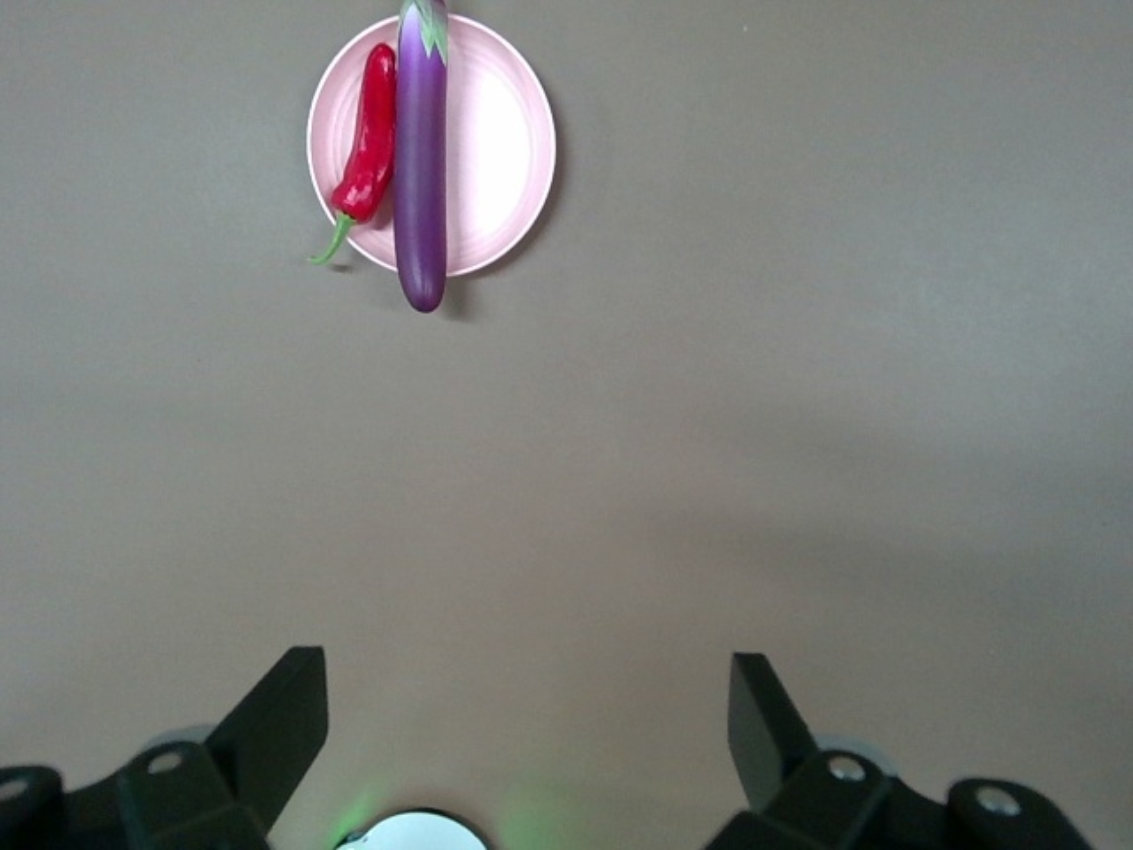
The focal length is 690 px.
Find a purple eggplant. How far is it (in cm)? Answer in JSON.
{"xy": [422, 30], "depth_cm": 49.0}
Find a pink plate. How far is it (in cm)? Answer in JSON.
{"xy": [501, 124], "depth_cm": 54.4}
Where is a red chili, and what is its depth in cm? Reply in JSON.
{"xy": [356, 195], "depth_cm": 53.3}
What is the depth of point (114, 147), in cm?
57.3
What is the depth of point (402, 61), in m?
0.498
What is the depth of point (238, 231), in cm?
58.1
